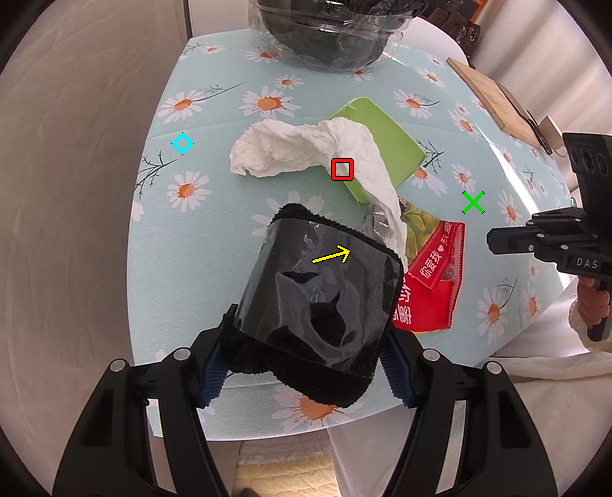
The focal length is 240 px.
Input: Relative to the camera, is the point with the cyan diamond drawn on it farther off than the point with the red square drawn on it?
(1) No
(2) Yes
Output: (2) Yes
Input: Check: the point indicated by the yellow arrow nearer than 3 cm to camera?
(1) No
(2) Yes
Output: (1) No
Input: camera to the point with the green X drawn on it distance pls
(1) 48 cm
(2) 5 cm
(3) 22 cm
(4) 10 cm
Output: (3) 22 cm
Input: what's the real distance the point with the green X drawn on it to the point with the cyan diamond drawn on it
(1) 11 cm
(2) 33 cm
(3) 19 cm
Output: (2) 33 cm
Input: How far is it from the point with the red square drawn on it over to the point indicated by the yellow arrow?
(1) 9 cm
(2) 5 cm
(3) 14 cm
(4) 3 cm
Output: (1) 9 cm
